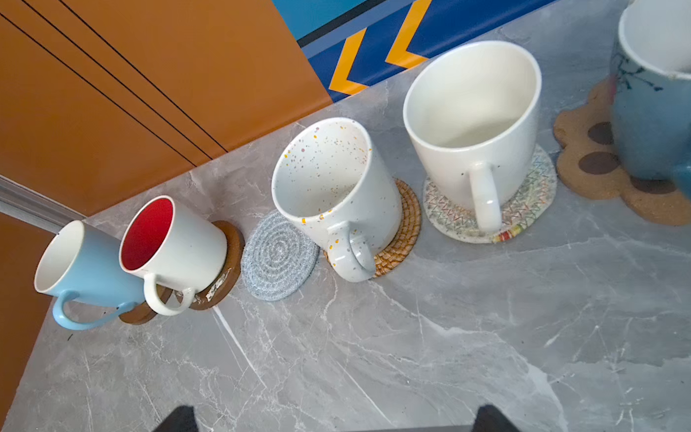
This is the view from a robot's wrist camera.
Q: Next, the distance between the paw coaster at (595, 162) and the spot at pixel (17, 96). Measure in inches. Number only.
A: 27.1
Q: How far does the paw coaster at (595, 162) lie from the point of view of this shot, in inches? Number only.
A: 10.3
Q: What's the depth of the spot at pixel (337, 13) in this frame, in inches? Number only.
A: 15.4
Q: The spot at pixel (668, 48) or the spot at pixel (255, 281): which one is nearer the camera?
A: spot at pixel (668, 48)
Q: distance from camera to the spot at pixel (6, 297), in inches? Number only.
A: 21.9
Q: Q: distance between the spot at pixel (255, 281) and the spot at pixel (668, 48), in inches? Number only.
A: 14.6
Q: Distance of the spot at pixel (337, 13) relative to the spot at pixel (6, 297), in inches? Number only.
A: 27.3
